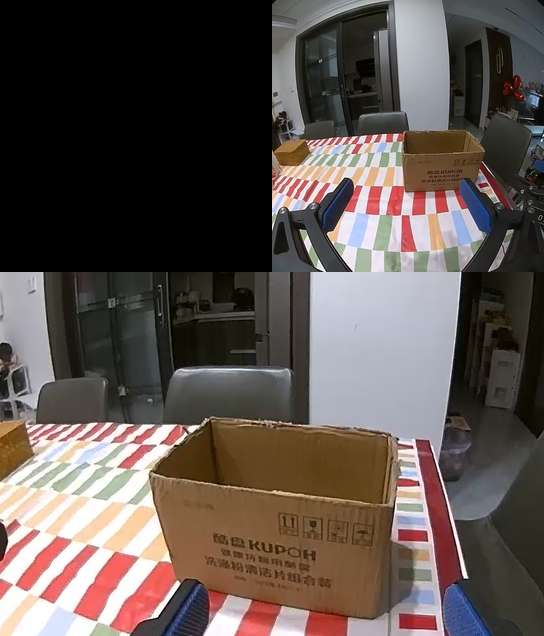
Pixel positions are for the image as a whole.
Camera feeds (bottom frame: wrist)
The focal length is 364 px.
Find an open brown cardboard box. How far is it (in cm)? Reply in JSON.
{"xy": [279, 523], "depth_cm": 31.3}
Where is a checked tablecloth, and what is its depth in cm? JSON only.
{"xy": [85, 547], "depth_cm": 43.6}
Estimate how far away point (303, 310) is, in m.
1.360
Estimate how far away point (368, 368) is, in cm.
144.7
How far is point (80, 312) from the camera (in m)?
1.576
